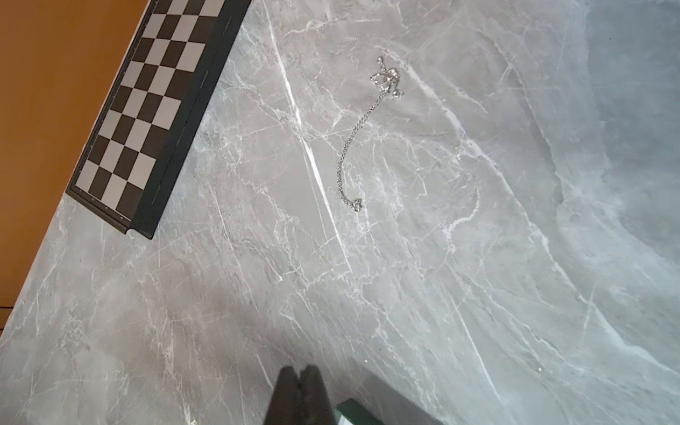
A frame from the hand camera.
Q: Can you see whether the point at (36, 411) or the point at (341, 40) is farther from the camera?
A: the point at (36, 411)
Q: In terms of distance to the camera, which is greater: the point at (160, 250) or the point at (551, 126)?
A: the point at (160, 250)
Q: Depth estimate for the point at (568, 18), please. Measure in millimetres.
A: 290 millimetres
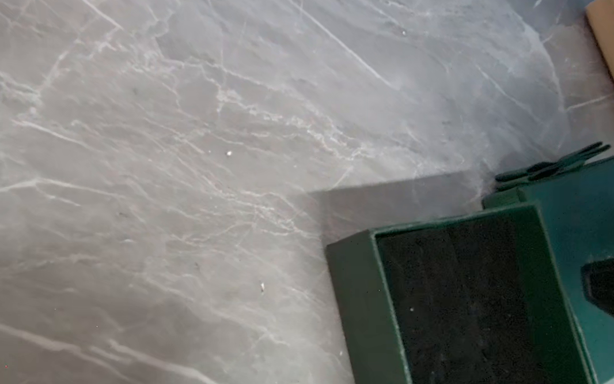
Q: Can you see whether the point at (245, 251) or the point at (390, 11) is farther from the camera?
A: the point at (390, 11)
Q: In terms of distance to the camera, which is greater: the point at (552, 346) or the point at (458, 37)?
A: the point at (458, 37)
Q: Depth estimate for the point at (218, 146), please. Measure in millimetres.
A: 158 millimetres
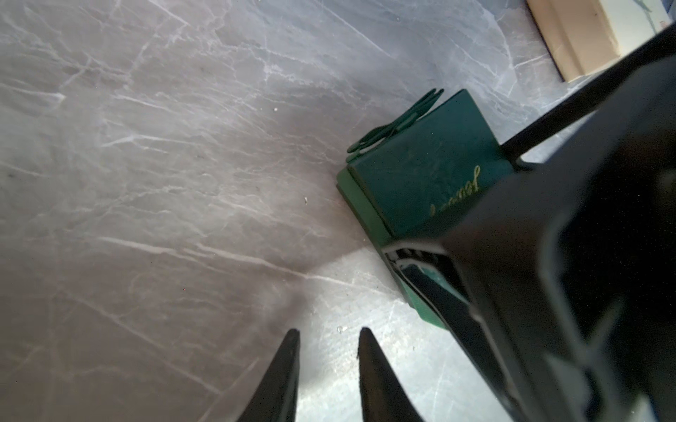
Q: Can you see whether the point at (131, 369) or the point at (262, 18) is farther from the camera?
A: the point at (262, 18)
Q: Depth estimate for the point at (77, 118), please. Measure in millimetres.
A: 113 millimetres
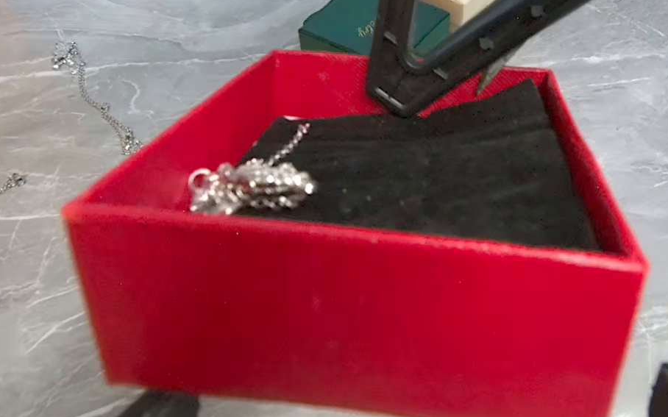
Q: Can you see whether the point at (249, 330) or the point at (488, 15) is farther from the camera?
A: the point at (488, 15)
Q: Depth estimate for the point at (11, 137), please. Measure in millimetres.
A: 380 millimetres
